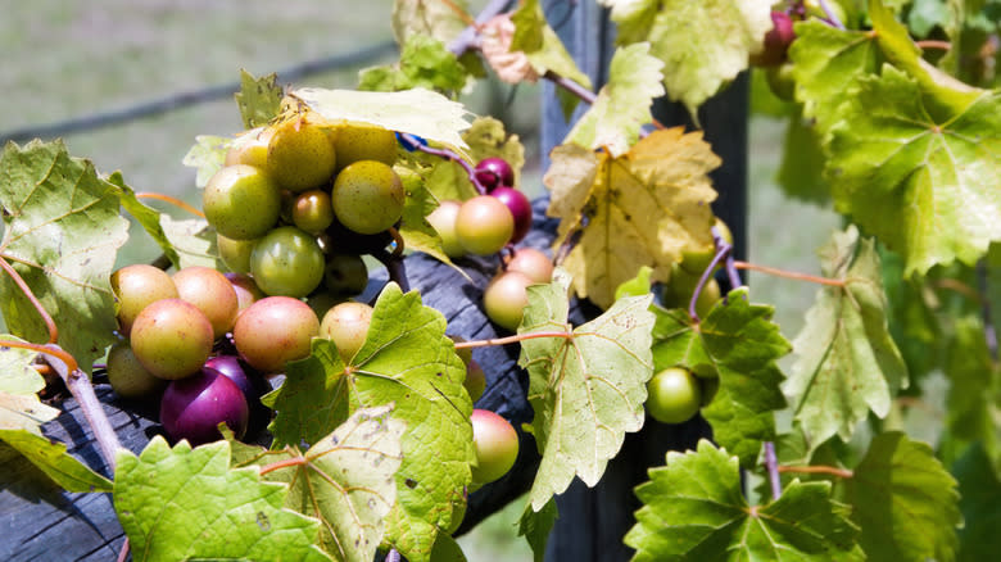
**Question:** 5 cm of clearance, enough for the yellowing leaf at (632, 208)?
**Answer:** No

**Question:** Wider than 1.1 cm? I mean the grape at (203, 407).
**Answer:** Yes

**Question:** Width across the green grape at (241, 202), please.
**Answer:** 2.1 cm

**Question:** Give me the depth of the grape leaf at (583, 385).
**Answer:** 37.7 cm

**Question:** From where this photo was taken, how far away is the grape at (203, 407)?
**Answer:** 33.9 cm

